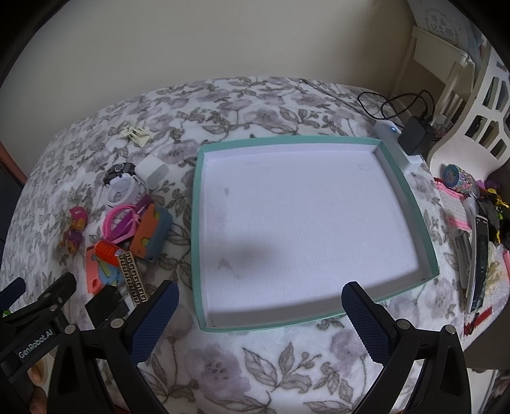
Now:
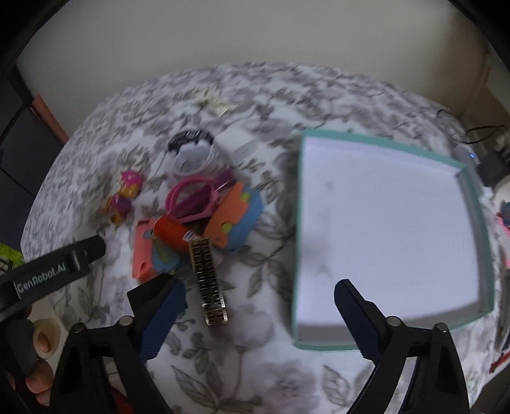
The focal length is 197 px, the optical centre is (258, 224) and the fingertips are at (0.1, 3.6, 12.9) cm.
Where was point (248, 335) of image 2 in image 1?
[174, 327]
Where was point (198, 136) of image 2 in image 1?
[123, 169]
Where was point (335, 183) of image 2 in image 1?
[232, 187]
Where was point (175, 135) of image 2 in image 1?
[107, 170]
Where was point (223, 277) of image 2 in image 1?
[150, 282]
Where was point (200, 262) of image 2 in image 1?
[127, 270]
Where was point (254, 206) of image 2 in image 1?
[163, 221]
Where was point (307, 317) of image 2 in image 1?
[217, 306]
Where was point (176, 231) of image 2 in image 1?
[110, 250]
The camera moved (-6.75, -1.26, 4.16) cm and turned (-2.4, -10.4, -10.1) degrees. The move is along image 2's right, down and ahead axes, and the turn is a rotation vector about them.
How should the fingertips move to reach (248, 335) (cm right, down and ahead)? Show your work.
Match in image 1: (174, 327)
Lens distortion: too large to triangulate
Estimated depth ≈ 16.2 cm
Right of the camera ≈ -0.9 cm
Down from the camera ≈ 10.4 cm
From the fingertips = (right, down, depth) − fingertips = (-0.9, 10.4, 16.2) − (0.1, 3.6, 12.9) = (-1.0, 6.8, 3.3) cm
Between the fingers? no
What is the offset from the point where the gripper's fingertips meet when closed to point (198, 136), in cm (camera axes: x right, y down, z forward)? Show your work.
Match in image 1: (123, 169)
Lens distortion: too large to triangulate
Estimated depth ≈ 23.9 cm
Right of the camera ≈ -8.2 cm
Down from the camera ≈ -11.9 cm
From the fingertips = (right, down, depth) − fingertips = (-8.2, -11.9, 23.9) − (0.1, 3.6, 12.9) = (-8.3, -15.5, 11.0) cm
Between the fingers? no
